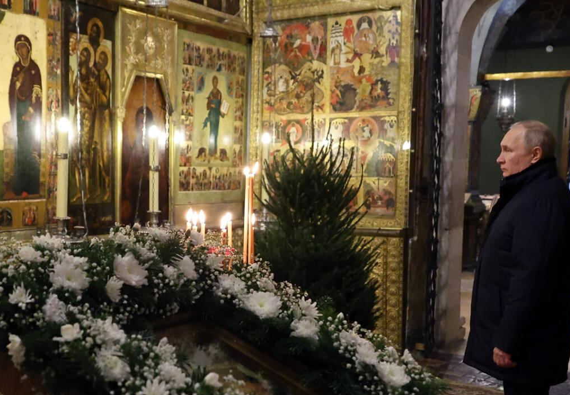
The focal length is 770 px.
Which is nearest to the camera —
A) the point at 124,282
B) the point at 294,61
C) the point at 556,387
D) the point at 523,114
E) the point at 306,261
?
the point at 124,282

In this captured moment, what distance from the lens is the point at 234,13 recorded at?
8701mm

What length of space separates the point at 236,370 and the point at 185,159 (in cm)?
582

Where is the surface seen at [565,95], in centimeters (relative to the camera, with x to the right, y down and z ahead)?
(565, -204, 1630)

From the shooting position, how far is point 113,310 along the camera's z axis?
217 cm

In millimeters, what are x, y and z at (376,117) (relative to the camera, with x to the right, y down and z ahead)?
(938, -821, 8150)

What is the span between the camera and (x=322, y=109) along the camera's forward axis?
8443 millimetres

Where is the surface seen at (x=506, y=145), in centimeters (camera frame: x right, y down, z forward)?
(107, -25, 389)

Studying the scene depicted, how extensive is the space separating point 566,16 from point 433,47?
26.1ft

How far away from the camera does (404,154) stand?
7.97 metres

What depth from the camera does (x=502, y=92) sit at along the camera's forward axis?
16.8 m

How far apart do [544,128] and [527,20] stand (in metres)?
12.0

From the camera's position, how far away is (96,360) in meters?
1.77

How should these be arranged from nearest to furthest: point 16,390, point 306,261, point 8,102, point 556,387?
point 16,390 < point 306,261 < point 8,102 < point 556,387

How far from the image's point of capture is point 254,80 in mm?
8898

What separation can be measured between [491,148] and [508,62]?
1826 mm

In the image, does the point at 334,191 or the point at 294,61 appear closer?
the point at 334,191

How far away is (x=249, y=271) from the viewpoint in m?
2.85

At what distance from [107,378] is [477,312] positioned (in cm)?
257

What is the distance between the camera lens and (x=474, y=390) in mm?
6544

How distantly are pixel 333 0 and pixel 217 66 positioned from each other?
140 cm

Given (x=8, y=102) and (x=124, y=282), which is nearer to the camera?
(x=124, y=282)
